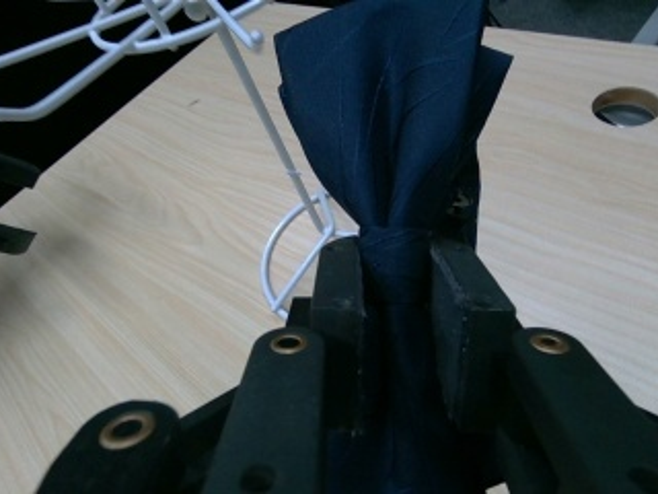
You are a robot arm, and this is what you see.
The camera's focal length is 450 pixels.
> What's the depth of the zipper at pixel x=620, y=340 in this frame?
I can't see the zipper here.
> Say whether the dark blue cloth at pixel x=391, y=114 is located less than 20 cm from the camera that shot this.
yes
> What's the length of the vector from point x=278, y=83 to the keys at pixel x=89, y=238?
I'd need a view that shows the keys, and this one doesn't.
